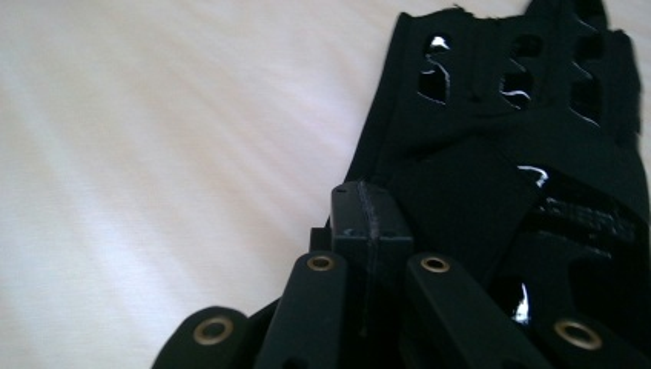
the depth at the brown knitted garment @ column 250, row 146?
I can't find the brown knitted garment in this picture.
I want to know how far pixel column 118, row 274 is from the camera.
From the viewpoint of this photo, pixel column 118, row 274 is 0.113 m away.
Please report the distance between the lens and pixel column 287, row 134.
The picture puts pixel column 287, row 134 at a depth of 0.133 m.
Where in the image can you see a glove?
column 490, row 139
